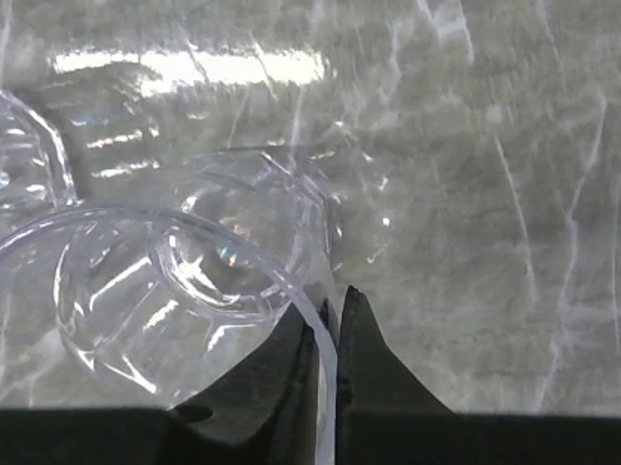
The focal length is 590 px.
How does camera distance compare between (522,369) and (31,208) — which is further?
(31,208)

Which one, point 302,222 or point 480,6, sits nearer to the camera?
point 480,6

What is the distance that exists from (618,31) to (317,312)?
0.12 metres

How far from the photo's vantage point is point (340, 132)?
0.19 meters

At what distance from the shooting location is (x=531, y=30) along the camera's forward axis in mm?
167

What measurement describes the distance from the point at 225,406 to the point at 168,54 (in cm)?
15.5

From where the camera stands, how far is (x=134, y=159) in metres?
0.22

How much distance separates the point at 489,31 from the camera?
0.17 metres

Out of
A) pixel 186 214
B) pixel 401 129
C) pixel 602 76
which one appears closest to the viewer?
pixel 602 76

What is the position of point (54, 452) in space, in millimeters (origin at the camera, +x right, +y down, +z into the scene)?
(-14, 12, 34)

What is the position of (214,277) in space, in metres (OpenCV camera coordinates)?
(-0.036, 0.017, 0.223)

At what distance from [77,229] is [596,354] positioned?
0.20 metres

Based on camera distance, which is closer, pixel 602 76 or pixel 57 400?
pixel 602 76

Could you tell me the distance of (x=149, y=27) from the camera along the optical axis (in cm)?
20.2

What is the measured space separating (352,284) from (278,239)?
0.03 metres

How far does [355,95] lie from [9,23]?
0.13 metres

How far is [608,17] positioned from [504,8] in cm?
2.9

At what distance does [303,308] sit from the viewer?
127 mm

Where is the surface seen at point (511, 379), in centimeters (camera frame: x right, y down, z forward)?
(7.1, 5.2, 20.0)

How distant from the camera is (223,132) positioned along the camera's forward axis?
0.20m

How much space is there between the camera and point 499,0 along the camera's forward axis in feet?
0.55

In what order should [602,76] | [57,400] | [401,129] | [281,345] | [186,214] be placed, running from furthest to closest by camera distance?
[57,400] → [186,214] → [401,129] → [602,76] → [281,345]

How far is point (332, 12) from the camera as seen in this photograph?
18.3 cm
